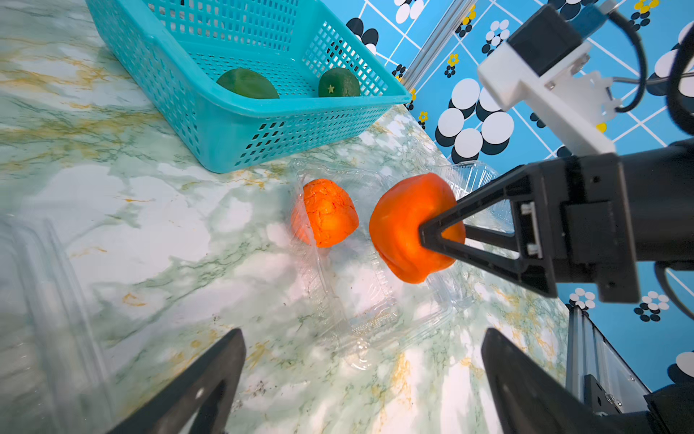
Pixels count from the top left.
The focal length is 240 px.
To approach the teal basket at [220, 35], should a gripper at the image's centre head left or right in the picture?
Left
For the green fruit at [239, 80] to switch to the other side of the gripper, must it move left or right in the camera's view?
Right
